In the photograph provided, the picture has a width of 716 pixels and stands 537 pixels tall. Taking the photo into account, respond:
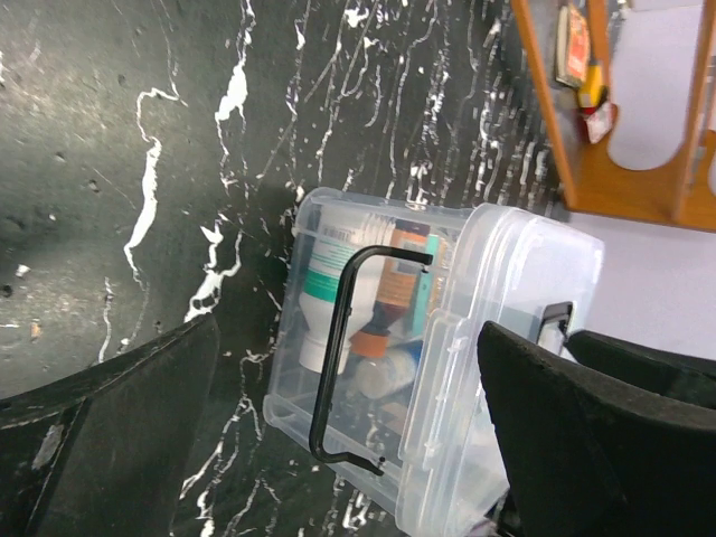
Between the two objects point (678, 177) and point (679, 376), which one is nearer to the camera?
point (679, 376)

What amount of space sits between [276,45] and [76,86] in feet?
0.331

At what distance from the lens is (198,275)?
0.723 feet

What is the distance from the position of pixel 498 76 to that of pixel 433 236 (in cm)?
29.9

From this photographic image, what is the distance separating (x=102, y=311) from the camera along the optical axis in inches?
7.39

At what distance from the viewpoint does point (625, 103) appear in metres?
0.694

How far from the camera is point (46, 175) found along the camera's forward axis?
160 millimetres

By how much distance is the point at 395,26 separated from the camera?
29.0 cm

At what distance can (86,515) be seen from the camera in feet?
0.256

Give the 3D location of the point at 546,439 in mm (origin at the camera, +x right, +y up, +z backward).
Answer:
(43, -37, -95)

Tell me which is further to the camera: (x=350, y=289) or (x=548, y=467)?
(x=350, y=289)

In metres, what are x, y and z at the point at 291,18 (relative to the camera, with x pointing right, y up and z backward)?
(-0.030, 0.131, -0.226)

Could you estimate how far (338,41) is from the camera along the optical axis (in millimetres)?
255

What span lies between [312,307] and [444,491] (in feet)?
0.389

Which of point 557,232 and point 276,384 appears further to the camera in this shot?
point 276,384

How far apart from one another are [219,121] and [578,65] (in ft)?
1.694

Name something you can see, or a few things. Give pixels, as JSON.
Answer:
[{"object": "thin black latch wire", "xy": [337, 358]}]

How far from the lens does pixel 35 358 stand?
172 millimetres
